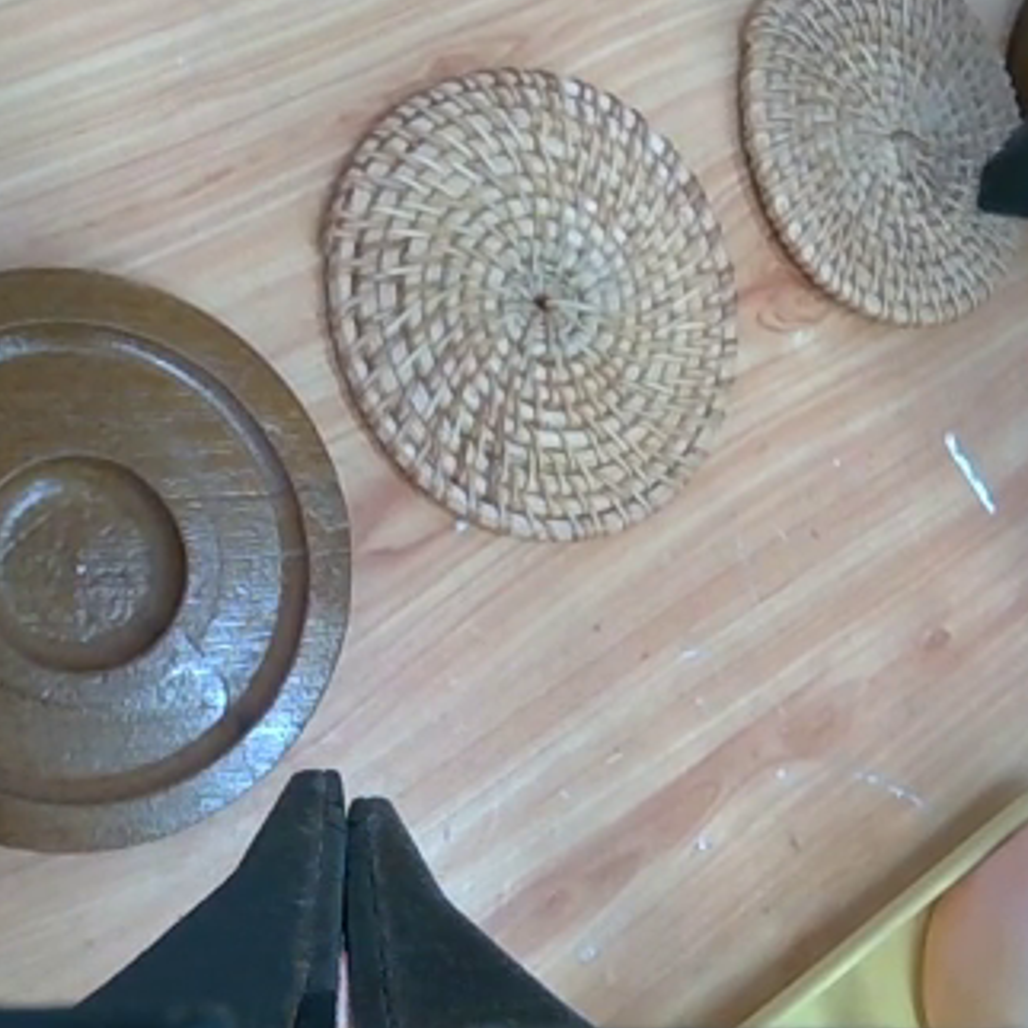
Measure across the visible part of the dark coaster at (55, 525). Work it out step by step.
Actual span ≈ 10.7 cm
Endpoints: (55, 272), (55, 847)
Apparent span = 847 - 272 = 575 px
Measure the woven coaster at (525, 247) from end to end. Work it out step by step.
Actual span ≈ 10.4 cm
Endpoints: (529, 75), (529, 534)
Apparent span = 534 - 75 = 459 px
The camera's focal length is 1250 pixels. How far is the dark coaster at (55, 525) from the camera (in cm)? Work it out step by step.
Distance from the camera = focal length · actual span / apparent span = 1250 · 10.7 / 575 = 23.3 cm
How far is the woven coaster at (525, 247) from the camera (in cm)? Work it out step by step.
Distance from the camera = focal length · actual span / apparent span = 1250 · 10.4 / 459 = 28.3 cm
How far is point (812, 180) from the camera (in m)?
0.31
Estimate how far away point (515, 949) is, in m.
0.28
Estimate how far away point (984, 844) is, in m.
0.32
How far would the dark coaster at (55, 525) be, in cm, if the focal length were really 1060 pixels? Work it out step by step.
Distance from the camera = focal length · actual span / apparent span = 1060 · 10.7 / 575 = 19.7 cm
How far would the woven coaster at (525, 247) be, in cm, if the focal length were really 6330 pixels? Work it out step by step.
Distance from the camera = focal length · actual span / apparent span = 6330 · 10.4 / 459 = 143.4 cm
